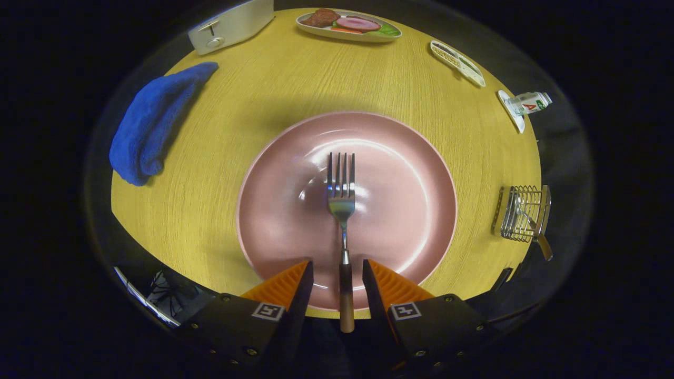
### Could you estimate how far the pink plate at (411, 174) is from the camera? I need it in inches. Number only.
6.6

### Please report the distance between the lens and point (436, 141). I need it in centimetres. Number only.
19.0

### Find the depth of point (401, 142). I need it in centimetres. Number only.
15.6

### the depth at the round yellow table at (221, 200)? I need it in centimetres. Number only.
14.5

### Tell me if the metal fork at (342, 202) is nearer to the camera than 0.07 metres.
no

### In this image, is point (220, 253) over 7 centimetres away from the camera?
yes

